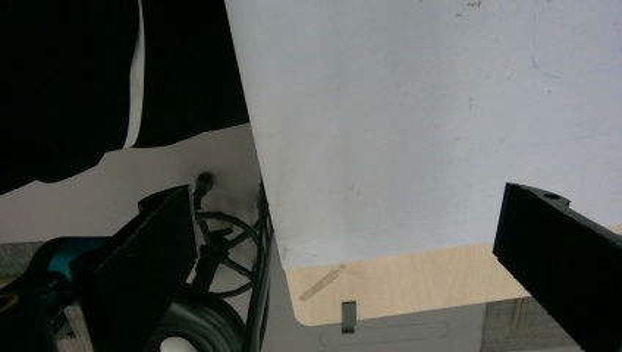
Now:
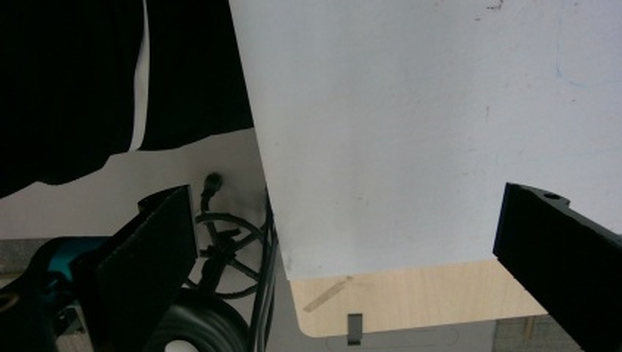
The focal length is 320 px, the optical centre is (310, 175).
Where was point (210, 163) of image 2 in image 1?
[202, 162]
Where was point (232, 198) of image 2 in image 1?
[224, 197]
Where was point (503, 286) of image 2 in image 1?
[489, 271]
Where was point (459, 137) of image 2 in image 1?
[445, 127]
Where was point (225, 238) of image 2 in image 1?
[217, 237]
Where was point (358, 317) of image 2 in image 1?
[352, 305]
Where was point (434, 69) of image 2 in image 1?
[420, 63]
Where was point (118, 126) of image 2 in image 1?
[114, 122]
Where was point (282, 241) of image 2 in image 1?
[277, 230]
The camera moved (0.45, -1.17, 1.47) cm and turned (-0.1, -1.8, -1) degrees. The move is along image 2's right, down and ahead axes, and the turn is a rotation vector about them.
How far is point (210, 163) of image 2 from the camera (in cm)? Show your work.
Match in image 1: (202, 162)
Lens distortion: small
Without the rotation = (202, 162) rotated by (0.1, 1.8, 1) degrees = (213, 160)
Shift in x = 213 - 210 = 3 px, too small to triangulate
Depth by eye ≈ 124.4 cm
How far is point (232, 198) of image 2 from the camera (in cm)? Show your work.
Match in image 1: (224, 197)
Lens distortion: small
Without the rotation = (224, 197) rotated by (0.1, 1.8, 1) degrees = (234, 195)
Shift in y = 195 - 198 = -3 px, too small to triangulate
Depth by eye ≈ 129.3 cm
